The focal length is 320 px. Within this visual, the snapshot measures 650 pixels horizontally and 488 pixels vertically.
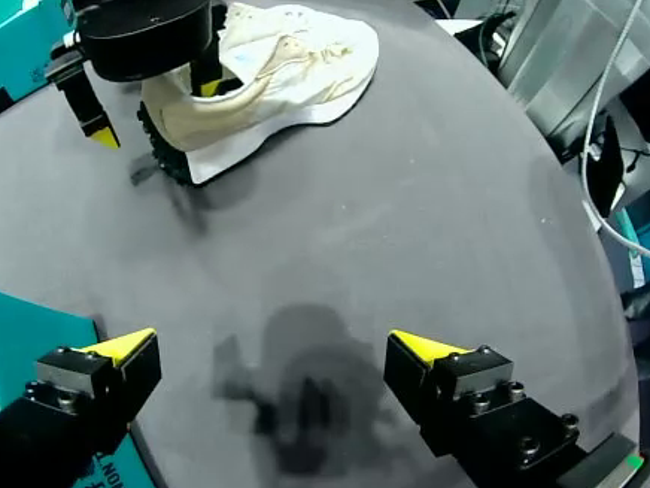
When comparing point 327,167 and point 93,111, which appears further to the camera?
point 327,167

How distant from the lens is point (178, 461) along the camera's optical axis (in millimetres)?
195

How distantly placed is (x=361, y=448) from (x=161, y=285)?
0.716ft

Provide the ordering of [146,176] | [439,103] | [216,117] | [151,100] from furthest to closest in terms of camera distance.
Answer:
[439,103] → [146,176] → [216,117] → [151,100]

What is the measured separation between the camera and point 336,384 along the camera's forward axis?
23.8 cm

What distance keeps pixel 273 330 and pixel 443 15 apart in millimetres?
2364

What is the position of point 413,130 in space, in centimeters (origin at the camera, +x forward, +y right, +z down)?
(33.6, 10.4, -12.7)

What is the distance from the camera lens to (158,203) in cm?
26.5

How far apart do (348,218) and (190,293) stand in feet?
0.504

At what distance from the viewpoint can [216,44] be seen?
0.657 feet

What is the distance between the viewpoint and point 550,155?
37.2cm

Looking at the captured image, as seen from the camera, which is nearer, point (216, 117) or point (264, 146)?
point (216, 117)

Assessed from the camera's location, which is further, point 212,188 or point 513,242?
point 513,242

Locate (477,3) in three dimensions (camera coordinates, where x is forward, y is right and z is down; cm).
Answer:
(88.9, 66.1, -94.1)

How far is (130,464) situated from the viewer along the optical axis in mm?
164

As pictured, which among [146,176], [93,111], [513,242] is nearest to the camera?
[93,111]

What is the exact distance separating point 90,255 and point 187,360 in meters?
0.138

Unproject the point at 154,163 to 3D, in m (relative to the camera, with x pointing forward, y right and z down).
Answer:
(0.279, -0.172, -0.081)

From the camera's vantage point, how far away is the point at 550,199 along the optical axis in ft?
1.122

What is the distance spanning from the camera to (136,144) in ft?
0.928

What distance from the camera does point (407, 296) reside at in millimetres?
270

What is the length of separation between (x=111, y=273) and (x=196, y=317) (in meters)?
0.093

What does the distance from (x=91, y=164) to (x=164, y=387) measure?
0.246m
